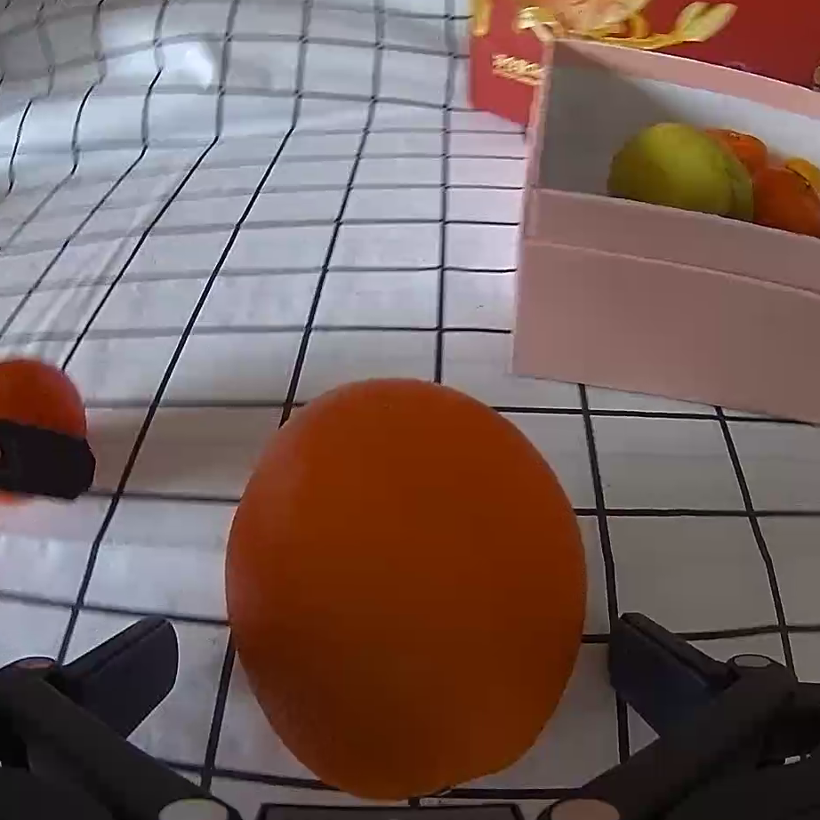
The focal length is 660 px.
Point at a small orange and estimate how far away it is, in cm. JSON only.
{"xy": [405, 562], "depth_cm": 10.0}
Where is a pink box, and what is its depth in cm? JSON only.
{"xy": [631, 297], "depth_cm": 17.9}
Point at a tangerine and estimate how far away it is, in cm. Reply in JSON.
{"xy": [784, 200], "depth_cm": 23.2}
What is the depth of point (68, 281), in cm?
27.4
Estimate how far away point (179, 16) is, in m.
0.340
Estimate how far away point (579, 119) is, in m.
0.308
